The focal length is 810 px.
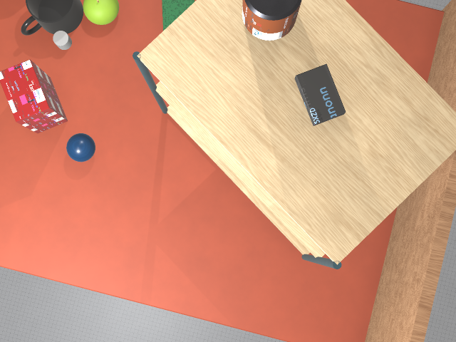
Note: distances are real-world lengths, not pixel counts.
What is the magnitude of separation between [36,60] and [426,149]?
830 millimetres

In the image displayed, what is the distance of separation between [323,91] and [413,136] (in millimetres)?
137

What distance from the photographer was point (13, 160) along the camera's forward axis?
5.125 ft

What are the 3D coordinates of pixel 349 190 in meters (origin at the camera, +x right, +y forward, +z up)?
(0.162, 1.079, -0.026)

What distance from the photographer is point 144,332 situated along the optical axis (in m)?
2.385

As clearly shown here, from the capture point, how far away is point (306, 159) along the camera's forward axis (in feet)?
3.553

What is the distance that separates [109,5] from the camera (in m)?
1.527

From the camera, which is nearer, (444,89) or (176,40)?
(176,40)

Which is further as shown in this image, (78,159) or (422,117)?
(78,159)

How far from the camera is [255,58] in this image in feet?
3.592

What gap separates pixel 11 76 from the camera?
1413mm

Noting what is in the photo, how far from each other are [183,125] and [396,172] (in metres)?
0.572

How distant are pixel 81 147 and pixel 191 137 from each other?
8.26 inches

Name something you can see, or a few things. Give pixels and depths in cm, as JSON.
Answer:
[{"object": "ball", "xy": [80, 147], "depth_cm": 150.9}, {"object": "box", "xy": [32, 97], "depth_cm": 141.0}]

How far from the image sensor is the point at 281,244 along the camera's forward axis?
1.546m

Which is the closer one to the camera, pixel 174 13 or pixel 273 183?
pixel 273 183

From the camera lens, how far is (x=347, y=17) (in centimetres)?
109.9

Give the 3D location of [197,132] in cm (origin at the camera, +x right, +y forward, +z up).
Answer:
(-4.9, 131.9, 6.2)
